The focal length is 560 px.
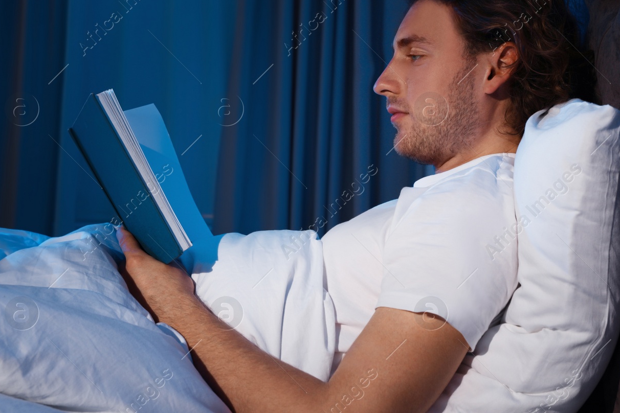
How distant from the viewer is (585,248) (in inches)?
25.1

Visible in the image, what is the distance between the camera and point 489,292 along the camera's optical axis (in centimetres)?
67

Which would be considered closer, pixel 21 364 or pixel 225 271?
pixel 21 364

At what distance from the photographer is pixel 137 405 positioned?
1.88 ft

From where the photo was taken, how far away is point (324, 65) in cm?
214

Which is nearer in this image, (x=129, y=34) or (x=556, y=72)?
(x=556, y=72)

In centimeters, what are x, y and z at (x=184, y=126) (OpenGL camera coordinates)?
(-47, 30, -212)

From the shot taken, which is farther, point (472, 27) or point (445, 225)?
point (472, 27)

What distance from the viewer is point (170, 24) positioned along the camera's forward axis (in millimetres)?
2141

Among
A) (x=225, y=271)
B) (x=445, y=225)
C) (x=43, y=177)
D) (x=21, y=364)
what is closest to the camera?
(x=21, y=364)

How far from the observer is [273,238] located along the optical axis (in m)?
0.94

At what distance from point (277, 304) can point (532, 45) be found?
64cm

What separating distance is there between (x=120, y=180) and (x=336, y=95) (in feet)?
4.61

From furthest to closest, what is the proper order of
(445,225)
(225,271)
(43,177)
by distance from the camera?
(43,177) → (225,271) → (445,225)

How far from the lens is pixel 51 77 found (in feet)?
6.55

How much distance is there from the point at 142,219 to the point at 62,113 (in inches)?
51.4

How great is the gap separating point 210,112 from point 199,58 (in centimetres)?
21

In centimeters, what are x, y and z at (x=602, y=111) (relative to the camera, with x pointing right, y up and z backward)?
(35, 11, -66)

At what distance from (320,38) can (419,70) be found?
1.20 meters

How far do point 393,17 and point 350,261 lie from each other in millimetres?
1569

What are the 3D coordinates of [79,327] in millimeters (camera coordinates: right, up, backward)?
(-242, -127, -595)

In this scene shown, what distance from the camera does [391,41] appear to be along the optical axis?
2131mm

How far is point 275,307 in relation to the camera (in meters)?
0.80
